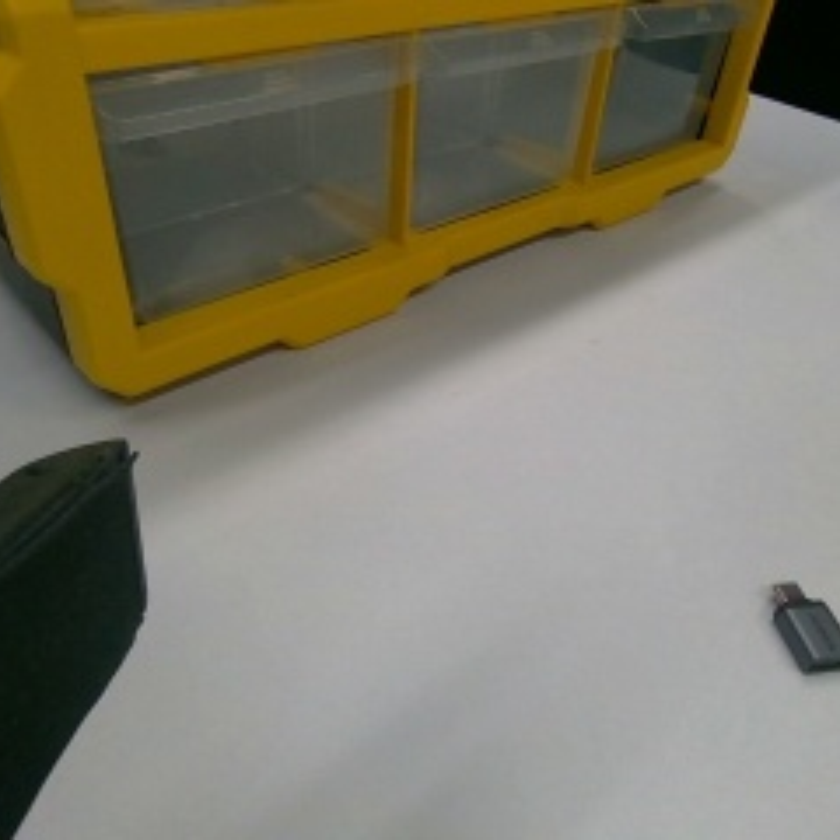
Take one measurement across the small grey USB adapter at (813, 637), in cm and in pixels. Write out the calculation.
Physical span ≈ 2.5 cm
Endpoints: (780, 587), (832, 665)
Apparent span = √((832 − 780)² + (665 − 587)²) = 94 px
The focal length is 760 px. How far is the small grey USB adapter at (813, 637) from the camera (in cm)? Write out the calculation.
Depth = focal length × physical span ÷ apparent span = 760 × 2.5 ÷ 94 = 20.2 cm
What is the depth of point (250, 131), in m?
0.245
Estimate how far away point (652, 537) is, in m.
0.230
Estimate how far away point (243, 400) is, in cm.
26.7
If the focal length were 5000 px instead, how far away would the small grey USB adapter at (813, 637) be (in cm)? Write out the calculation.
Depth = focal length × physical span ÷ apparent span = 5000 × 2.5 ÷ 94 = 133.0 cm
